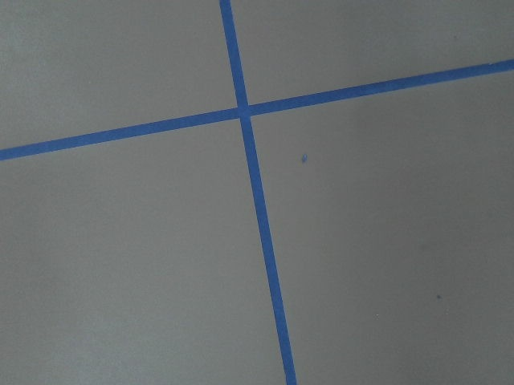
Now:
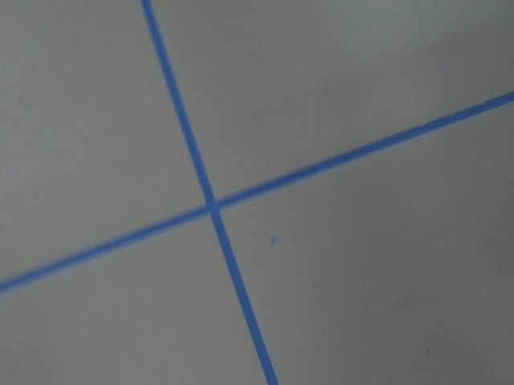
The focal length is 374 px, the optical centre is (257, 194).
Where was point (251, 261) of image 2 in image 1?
[276, 176]
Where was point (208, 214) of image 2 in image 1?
[238, 117]
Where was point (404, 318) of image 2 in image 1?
[423, 261]
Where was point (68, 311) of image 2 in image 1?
[72, 195]
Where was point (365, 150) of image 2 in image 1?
[422, 76]
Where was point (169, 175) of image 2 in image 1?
[201, 65]
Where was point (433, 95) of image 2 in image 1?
[511, 26]
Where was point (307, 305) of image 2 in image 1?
[327, 231]
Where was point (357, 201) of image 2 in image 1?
[402, 131]
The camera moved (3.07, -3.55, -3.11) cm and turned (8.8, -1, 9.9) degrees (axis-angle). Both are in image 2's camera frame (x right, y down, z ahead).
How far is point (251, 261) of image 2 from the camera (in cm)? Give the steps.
Same point in image 1: (276, 176)
Lens distortion: small
With the camera's turn undone = (276, 176) rotated by (-8.8, 1, -9.9) degrees = (284, 230)
Shift in x = 284 - 251 = 33 px
Pixels from centre = 284 - 257 = 27 px
Depth = (focal length × move right - pixels from centre × move ahead) / shift = (374 × 3.07 - 27 × (-3.11)) / 33 = (1148.18 - (-83.97)) / 33 = 1232.15 / 33 = 37.3 cm
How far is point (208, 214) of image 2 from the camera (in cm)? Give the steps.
Same point in image 1: (238, 117)
Lens distortion: small
With the camera's turn undone = (238, 117) rotated by (-8.8, 1, -9.9) degrees = (237, 179)
Shift in y = 179 - 214 = -35 px
Pixels from centre = 179 - 194 = -15 px
Depth = (focal length × move down - pixels from centre × move ahead) / shift = (374 × (-3.55) - (-15) × (-3.11)) / (-35) = (-1327.7 - 46.65) / (-35) = -1374.35 / (-35) = 39.3 cm
